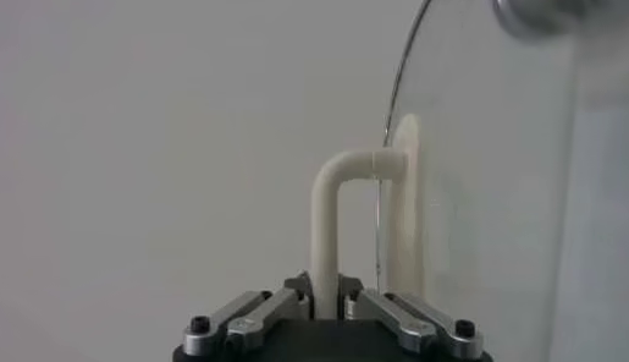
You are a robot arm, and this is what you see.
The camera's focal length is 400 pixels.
| depth reading for pixel (269,50) | 0.54 metres |
| pixel (114,81) observed depth | 0.53 metres |
| pixel (50,241) camera range | 0.53 metres |
| pixel (71,188) observed depth | 0.53 metres |
| viewer distance to pixel (215,109) | 0.54 metres |
| real distance pixel (12,48) to pixel (39,354) | 0.41 metres |
| point-to-point distance pixel (215,109)–pixel (114,81) | 0.14 metres |
| pixel (39,354) camera range | 0.53 metres |
